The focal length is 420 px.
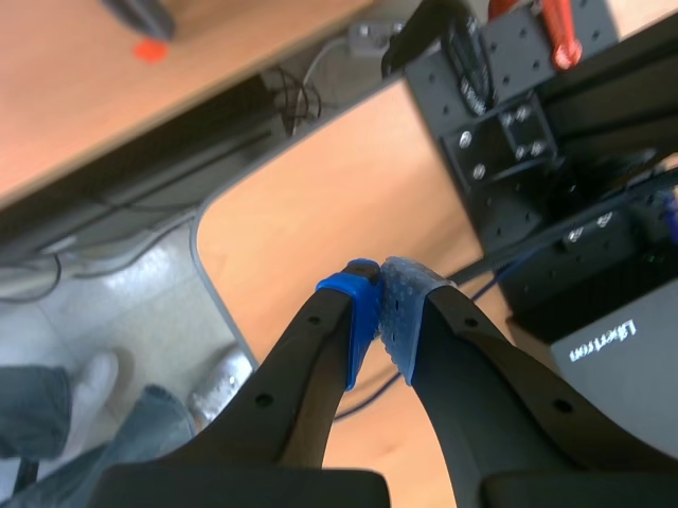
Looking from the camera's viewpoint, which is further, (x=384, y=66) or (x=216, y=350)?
(x=216, y=350)

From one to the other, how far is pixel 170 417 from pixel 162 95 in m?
0.798

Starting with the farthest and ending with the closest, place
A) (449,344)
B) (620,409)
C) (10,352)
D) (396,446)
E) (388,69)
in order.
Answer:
(10,352)
(388,69)
(396,446)
(620,409)
(449,344)

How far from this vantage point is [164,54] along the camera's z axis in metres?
0.365

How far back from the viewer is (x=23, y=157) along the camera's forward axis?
368 mm

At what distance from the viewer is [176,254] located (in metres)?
1.113

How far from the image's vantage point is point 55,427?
92.2 centimetres

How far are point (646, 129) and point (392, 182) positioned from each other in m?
0.193

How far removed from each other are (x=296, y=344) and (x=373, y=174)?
312 millimetres

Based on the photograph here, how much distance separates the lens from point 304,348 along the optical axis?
0.271 ft

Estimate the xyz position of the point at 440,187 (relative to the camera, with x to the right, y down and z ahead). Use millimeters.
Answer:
(90, -69, 384)

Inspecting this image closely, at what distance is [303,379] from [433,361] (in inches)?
1.50

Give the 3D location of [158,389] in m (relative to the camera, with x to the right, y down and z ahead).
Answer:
(-0.456, 0.316, 1.024)

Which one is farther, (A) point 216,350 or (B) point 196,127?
(A) point 216,350

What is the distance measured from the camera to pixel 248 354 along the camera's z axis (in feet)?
1.279

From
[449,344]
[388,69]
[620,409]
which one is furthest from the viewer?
[388,69]

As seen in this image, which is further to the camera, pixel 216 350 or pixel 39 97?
pixel 216 350

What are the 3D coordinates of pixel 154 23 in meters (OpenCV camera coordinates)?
(-0.146, -0.185, 0.319)

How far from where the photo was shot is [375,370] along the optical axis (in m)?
0.400

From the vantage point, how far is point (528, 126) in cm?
33.1

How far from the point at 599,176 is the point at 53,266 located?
1.123 meters

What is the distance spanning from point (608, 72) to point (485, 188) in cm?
14.5

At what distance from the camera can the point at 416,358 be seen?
0.356ft
